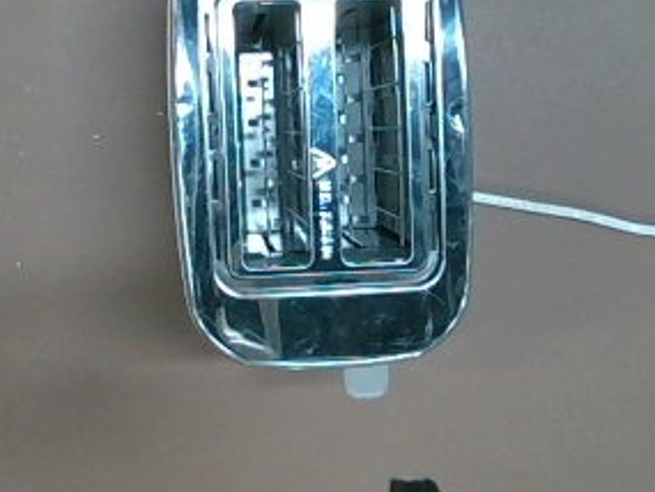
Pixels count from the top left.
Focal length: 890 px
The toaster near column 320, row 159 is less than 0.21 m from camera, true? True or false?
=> false
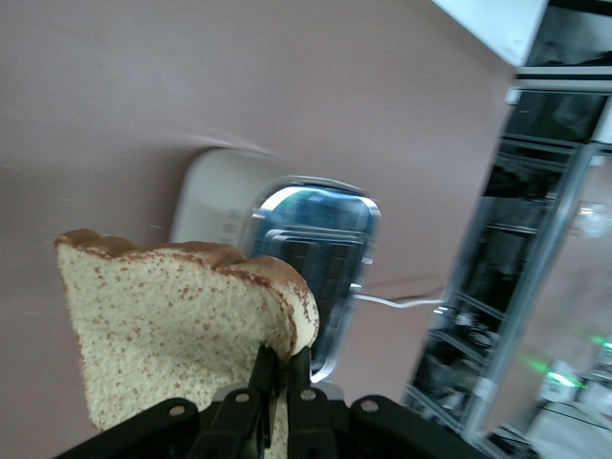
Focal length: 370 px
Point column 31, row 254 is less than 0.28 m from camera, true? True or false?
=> false
